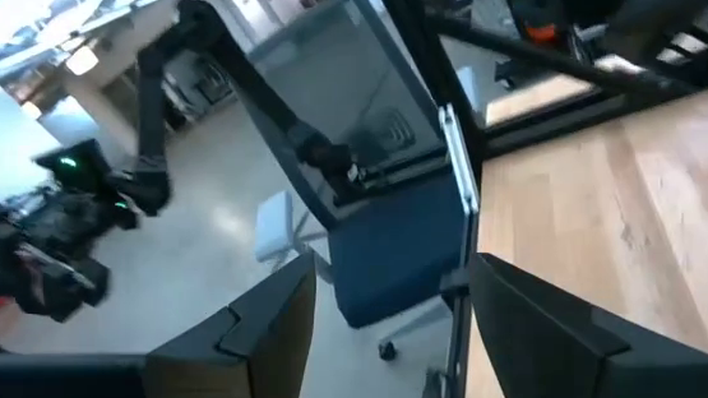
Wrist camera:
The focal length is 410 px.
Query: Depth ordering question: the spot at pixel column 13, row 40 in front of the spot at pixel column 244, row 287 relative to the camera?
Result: no
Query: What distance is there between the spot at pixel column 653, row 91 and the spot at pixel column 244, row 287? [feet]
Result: 7.7 ft
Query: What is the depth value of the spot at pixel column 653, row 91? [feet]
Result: 1.6 ft
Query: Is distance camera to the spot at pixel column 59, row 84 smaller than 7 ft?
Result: no
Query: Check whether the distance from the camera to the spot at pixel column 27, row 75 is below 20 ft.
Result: yes
